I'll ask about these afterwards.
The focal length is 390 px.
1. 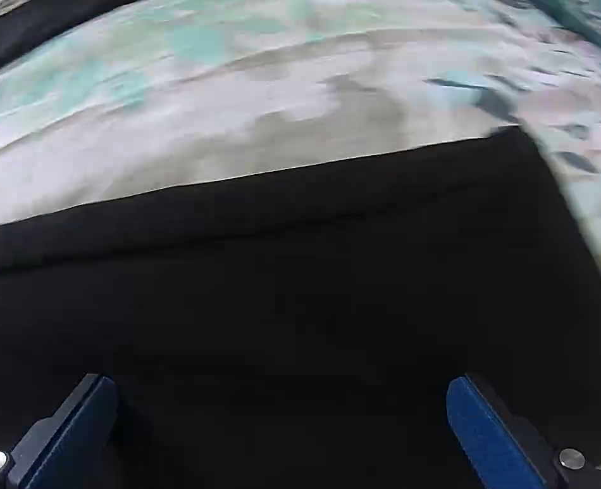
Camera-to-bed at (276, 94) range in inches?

Around 7.2 inches.

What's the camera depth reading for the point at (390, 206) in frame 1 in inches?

Looks like 5.6 inches.

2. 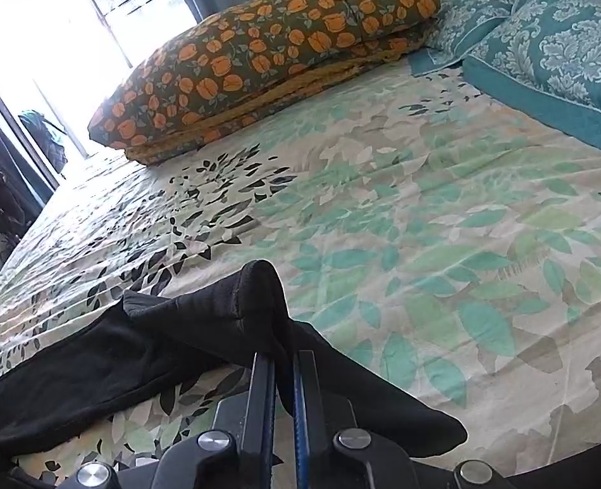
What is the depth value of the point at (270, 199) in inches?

24.1 inches from the camera.

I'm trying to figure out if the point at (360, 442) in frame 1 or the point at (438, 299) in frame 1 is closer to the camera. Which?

The point at (360, 442) in frame 1 is in front.

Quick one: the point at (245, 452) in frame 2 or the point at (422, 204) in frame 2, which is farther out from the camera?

That would be the point at (422, 204) in frame 2.

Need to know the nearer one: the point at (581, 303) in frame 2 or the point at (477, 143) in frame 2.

That would be the point at (581, 303) in frame 2.

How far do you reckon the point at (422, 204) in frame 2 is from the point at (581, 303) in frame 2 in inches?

I'd say 8.9 inches.

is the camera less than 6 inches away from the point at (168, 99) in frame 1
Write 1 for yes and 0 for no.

0

